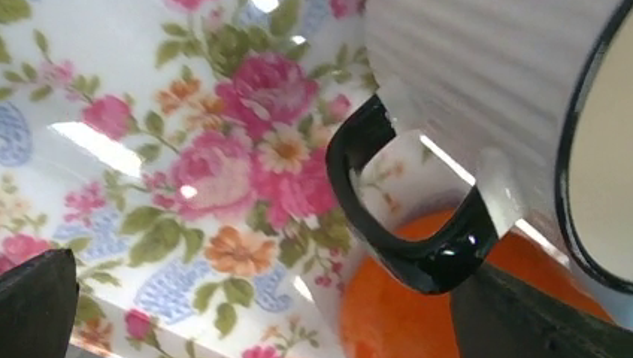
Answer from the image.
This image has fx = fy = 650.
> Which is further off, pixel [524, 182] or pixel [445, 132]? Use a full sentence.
Depth comparison of pixel [524, 182] and pixel [445, 132]: the farther is pixel [445, 132].
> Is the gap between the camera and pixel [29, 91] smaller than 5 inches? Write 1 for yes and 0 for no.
0
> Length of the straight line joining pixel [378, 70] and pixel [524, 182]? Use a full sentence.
The vector from pixel [378, 70] to pixel [524, 182] has a length of 2.9 inches.
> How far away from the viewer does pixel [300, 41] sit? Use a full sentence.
From the viewpoint of this photo, pixel [300, 41] is 7.6 inches away.
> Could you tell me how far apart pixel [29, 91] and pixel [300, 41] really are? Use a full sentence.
The distance from pixel [29, 91] to pixel [300, 41] is 3.1 inches.
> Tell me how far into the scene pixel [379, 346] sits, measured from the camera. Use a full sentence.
The camera sees pixel [379, 346] at a depth of 8.3 inches.
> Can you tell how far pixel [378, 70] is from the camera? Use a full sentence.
The distance between the camera and pixel [378, 70] comes out to 7.6 inches.
